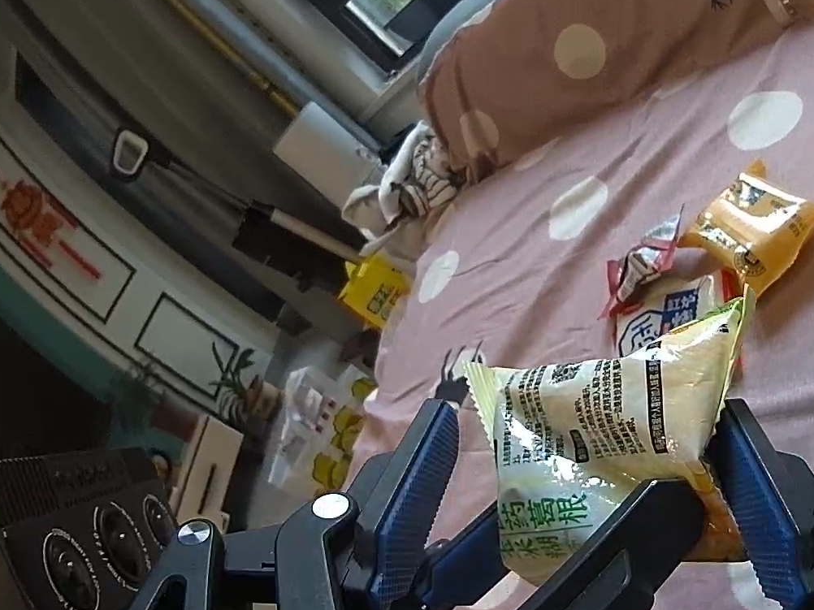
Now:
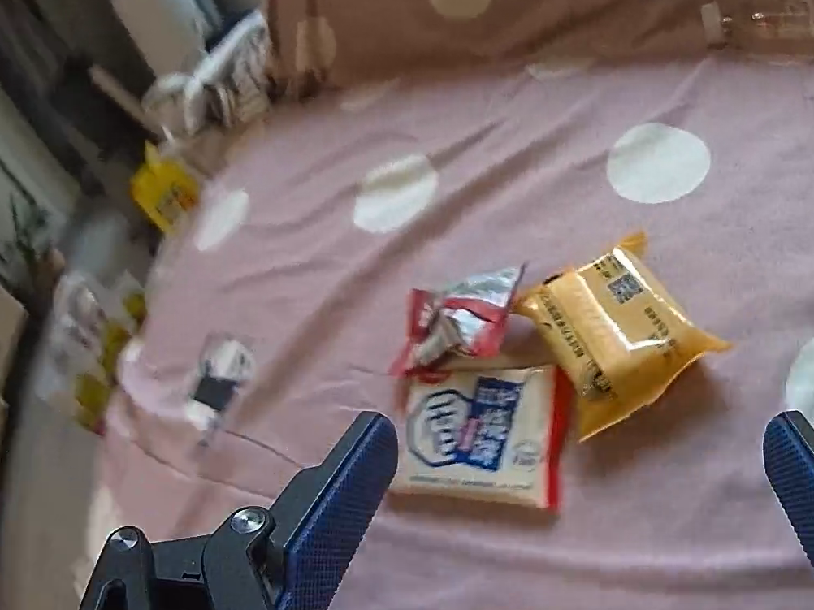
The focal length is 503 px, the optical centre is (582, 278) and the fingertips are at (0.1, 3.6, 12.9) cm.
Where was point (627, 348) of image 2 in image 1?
[765, 231]
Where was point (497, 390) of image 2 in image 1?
[680, 298]
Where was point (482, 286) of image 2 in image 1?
[655, 233]
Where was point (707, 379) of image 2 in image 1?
out of view
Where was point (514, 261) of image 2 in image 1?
[675, 212]
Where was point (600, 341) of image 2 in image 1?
[744, 232]
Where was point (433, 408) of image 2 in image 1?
[635, 327]
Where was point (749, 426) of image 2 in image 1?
out of view
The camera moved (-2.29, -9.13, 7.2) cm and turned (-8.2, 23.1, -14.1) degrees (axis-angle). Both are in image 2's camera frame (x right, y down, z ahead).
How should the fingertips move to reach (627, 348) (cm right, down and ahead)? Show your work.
Same point in image 1: (765, 231)
Lens distortion: small
Corrected for the turn = (765, 231) rotated by (8.2, -23.1, 14.1) degrees = (572, 182)
Parallax in y = 182 - 348 = -166 px
Pixels from centre = 182 - 278 = -96 px
Depth = (focal length × move down - pixels from centre × move ahead) / parallax = (503 × (-9.13) - (-96) × 7.2) / (-166) = (-4592.39 - (-691.2)) / (-166) = -3901.19 / (-166) = 23.5 cm
Right of the camera = (x - centre x) × depth / focal length = (627 - 582) × 23.5 / 503 = 2.1 cm
Down from the camera = (y - centre y) × depth / focal length = (348 - 278) × 23.5 / 503 = 3.3 cm
Offset = (right, down, depth) - fingertips = (2.1, 3.3, 23.5) - (0.1, 3.6, 12.9) = (2.0, -0.3, 10.6) cm
Between the fingers? no
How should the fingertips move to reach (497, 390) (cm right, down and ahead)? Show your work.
Same point in image 1: (680, 298)
Lens distortion: small
Corrected for the turn = (680, 298) rotated by (8.2, -23.1, 14.1) degrees = (477, 224)
Parallax in y = 224 - 390 = -166 px
Pixels from centre = 224 - 278 = -54 px
Depth = (focal length × move down - pixels from centre × move ahead) / parallax = (503 × (-9.13) - (-54) × 7.2) / (-166) = (-4592.39 - (-388.8)) / (-166) = -4203.59 / (-166) = 25.3 cm
Right of the camera ≈ -4.4 cm
Down from the camera ≈ 5.8 cm
Offset = (right, down, depth) - fingertips = (-4.4, 5.8, 25.3) - (0.1, 3.6, 12.9) = (-4.5, 2.2, 12.4) cm
Between the fingers? no
